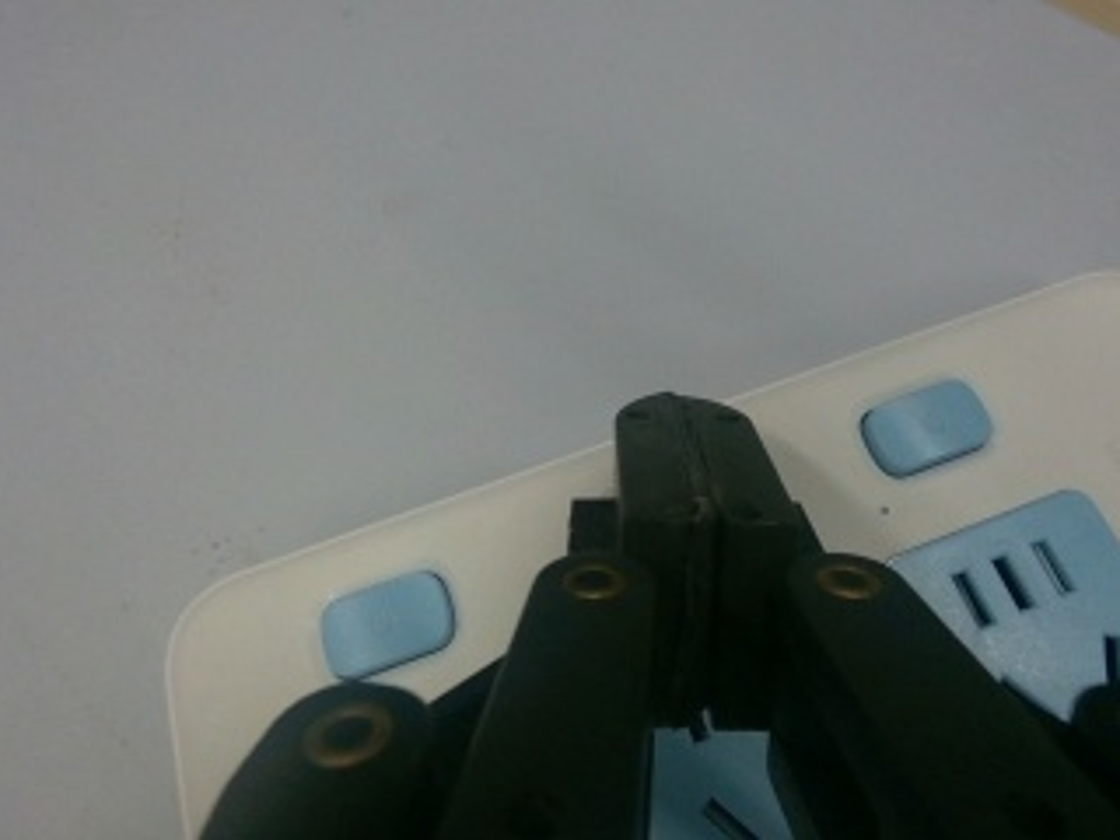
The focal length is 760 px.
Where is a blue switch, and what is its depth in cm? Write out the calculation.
Pixel: (925, 428)
Endpoints: (870, 449), (981, 406)
Size in the image = sqrt((981 - 870)^2 + (449 - 406)^2) = 119 px
Real size: about 1.8 cm
Depth = focal length * real size / size in the image = 760 * 1.8 / 119 = 11.5 cm
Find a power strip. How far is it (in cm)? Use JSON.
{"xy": [1065, 397], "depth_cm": 11.5}
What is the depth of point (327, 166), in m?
0.177
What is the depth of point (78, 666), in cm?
13.5
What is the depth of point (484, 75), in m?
0.186
